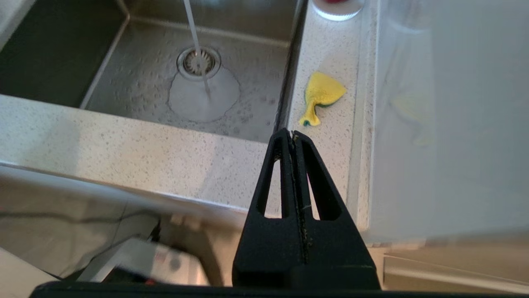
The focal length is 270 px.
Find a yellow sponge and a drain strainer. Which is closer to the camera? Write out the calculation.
Yellow sponge: pixel (325, 90), depth ≈ 42.4 cm
Drain strainer: pixel (188, 61), depth ≈ 72.4 cm
Depths: 42.4 < 72.4
Answer: yellow sponge
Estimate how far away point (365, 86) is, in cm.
41.0
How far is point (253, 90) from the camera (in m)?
0.687
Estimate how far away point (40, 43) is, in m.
0.543
